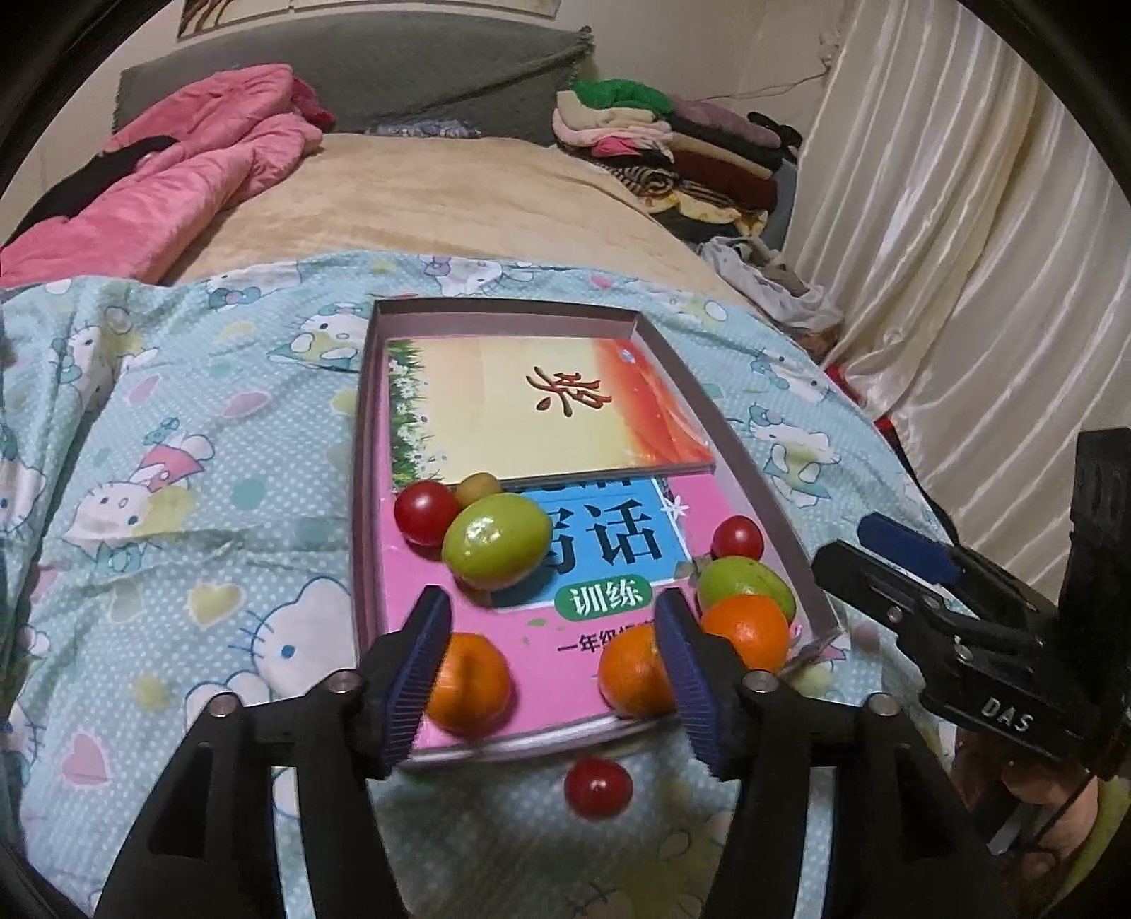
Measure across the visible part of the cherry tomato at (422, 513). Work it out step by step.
Real size ≈ 3.1 cm
Opposite edges: (407, 542), (439, 483)
Size in the image = √((439 − 407)² + (542 − 483)²) = 67 px
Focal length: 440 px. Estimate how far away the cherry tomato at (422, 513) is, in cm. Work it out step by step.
Depth = focal length × real size / size in the image = 440 × 3.1 / 67 = 20.4 cm
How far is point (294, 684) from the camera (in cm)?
14.3
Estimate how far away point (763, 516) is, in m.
0.243
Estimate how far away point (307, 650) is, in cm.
15.6
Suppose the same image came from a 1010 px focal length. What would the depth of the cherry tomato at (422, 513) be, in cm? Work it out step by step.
Depth = focal length × real size / size in the image = 1010 × 3.1 / 67 = 46.7 cm
